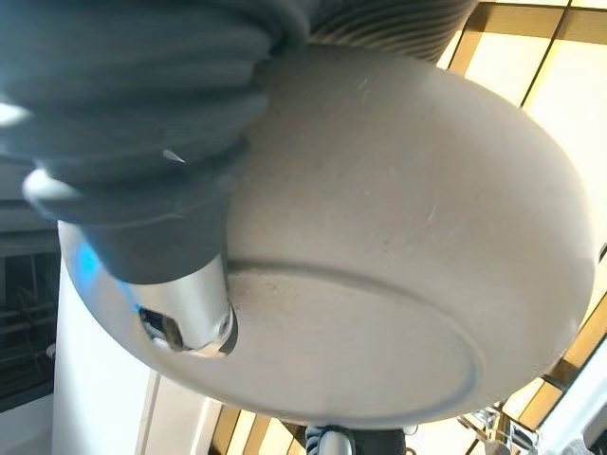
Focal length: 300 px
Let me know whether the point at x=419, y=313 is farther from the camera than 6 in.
no
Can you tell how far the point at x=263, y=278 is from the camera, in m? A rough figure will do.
The camera is 0.09 m from the point at x=263, y=278.
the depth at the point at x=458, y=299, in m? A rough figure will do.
About 0.09 m.
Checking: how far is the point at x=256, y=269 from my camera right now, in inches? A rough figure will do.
Looks like 3 in.
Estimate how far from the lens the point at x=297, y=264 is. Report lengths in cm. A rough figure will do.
8 cm, roughly.
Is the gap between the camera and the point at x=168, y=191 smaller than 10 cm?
yes
